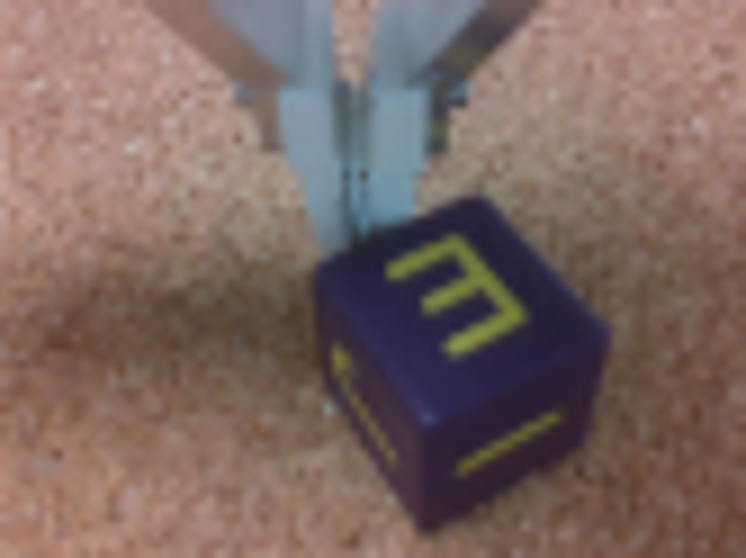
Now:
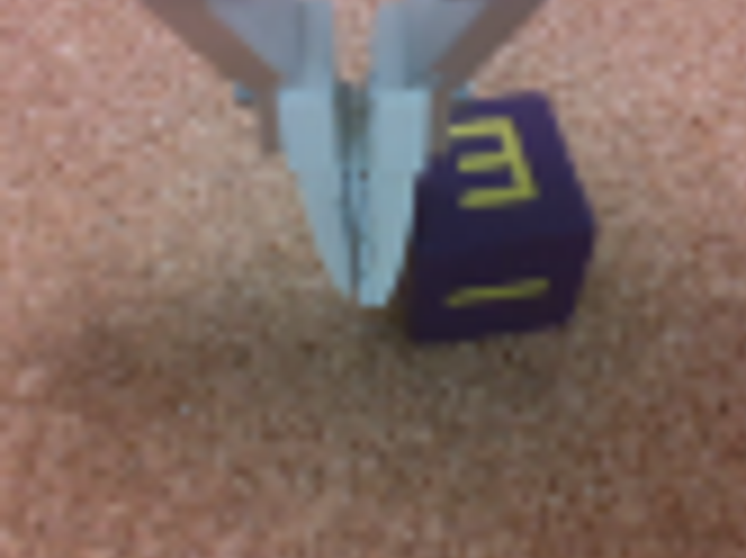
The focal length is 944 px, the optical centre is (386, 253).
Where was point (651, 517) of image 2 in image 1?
out of view
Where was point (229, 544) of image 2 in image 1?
out of view
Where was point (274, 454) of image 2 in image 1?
out of view
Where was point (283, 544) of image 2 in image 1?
out of view
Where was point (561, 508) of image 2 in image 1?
out of view
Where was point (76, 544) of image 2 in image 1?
out of view
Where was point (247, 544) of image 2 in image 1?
out of view
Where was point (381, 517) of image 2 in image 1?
out of view
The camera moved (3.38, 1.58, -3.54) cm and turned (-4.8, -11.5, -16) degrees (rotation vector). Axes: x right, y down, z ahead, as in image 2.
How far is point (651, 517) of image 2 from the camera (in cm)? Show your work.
In image 1: out of view, so can't triangulate
Depth by eye ≈ 17.6 cm
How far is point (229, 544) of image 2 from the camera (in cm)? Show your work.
In image 1: out of view, so can't triangulate
Depth by eye ≈ 17.4 cm
